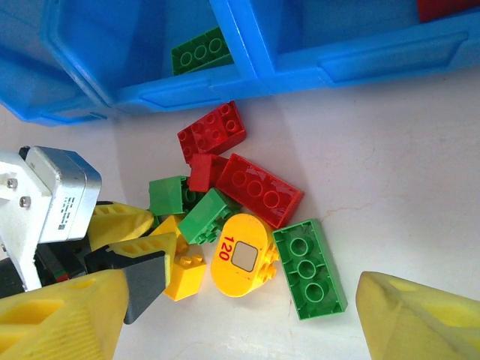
the flat green brick offset from the jaw tips along pointing direction	3.6 inches
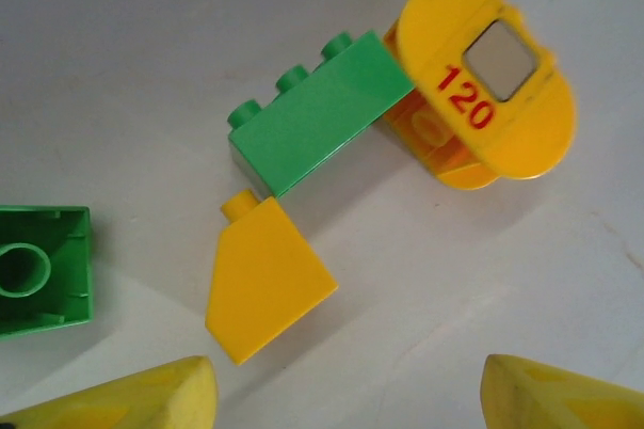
the green brick near (321, 110) offset from the jaw tips along pointing direction	1.5 inches
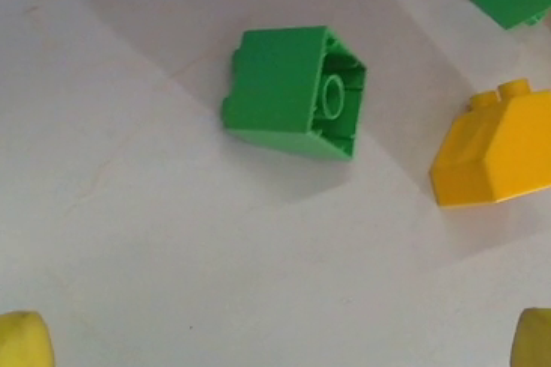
the yellow wedge offset from the jaw tips along pointing direction	3.3 inches
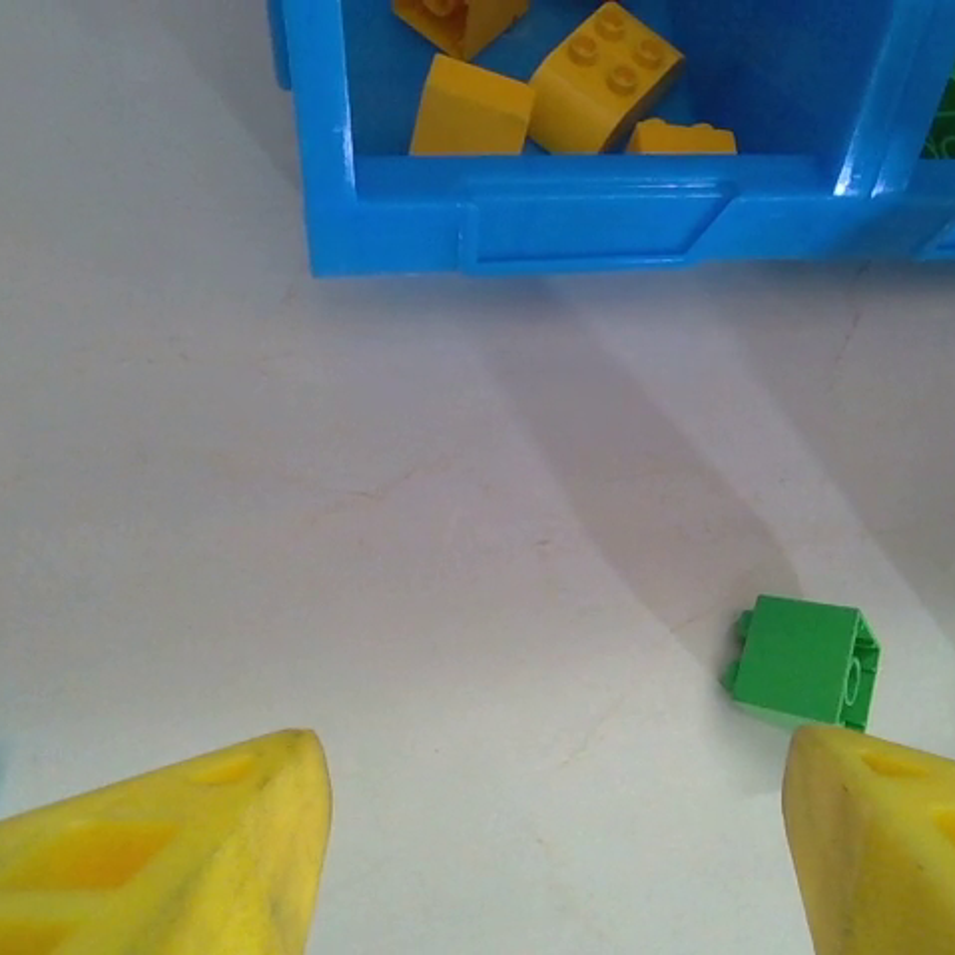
the small green brick offset from the jaw tips along pointing direction	3.8 inches
